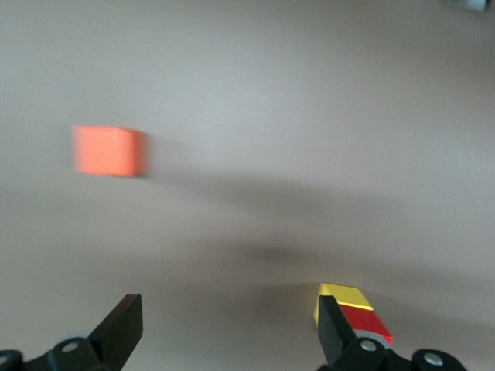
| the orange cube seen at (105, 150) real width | 2.0 inches |
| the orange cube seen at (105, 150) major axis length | 3.5 inches |
